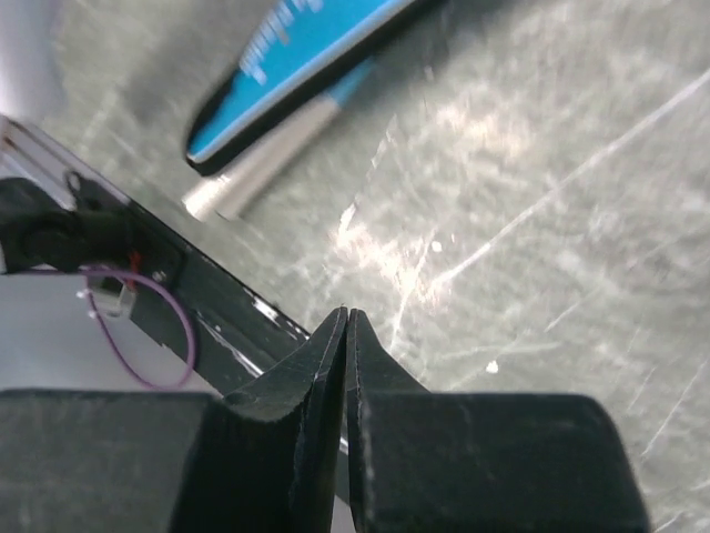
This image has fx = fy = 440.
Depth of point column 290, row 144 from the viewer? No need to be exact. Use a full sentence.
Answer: The camera sees point column 290, row 144 at a depth of 0.39 m.
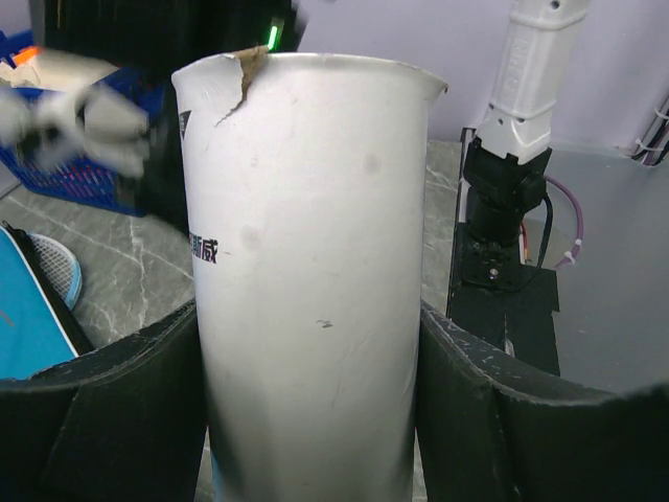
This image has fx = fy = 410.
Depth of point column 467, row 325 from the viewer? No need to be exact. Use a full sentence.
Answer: The camera sees point column 467, row 325 at a depth of 0.46 m.
